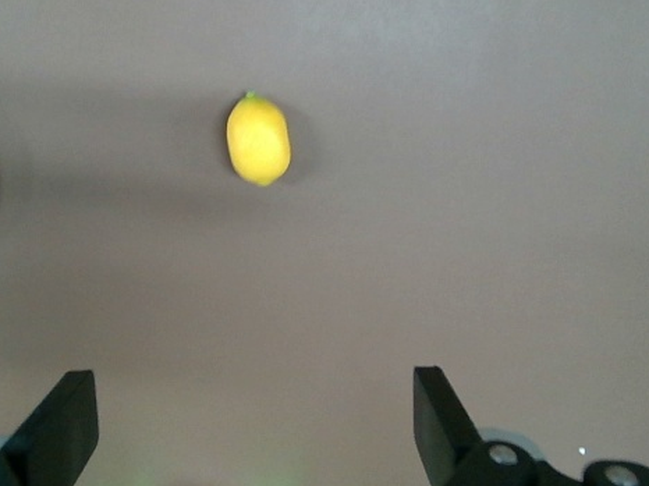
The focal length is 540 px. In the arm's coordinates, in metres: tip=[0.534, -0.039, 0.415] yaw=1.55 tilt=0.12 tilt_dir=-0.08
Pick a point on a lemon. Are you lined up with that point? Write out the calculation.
Lemon: pixel (258, 142)
Where the gripper would land: (278, 153)
Offset right in the image ≈ -0.019 m
Offset up in the image ≈ 0.012 m
Image right, in the arm's axes = (cos(yaw), sin(yaw)) = (cos(1.55), sin(1.55)) = (0.021, 1.000)
Image up, in the arm's axes = (-sin(yaw), cos(yaw)) = (-1.000, 0.021)
Move = offset right × image right + offset up × image up = -0.019 × (0.021, 1.000) + 0.012 × (-1.000, 0.021) = (-0.012, -0.019) m
Target = tip + move = (0.534, -0.039) + (-0.012, -0.019) = (0.522, -0.058) m
Distance to move = √((-0.012)² + (-0.019)²) = 0.022 m
Lined up (within 0.02 m)? 0.022 ≥ 0.02, so no
